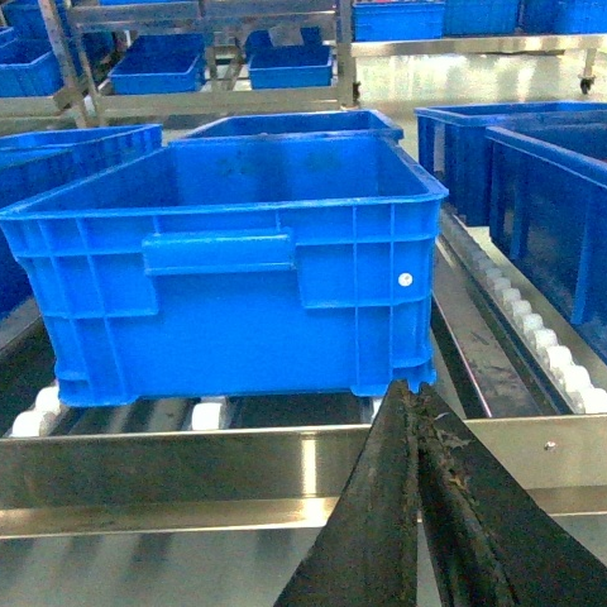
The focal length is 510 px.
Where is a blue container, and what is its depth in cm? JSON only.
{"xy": [267, 271], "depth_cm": 34.7}
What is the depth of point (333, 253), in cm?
34.9
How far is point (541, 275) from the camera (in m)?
0.585
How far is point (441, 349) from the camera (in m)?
0.480
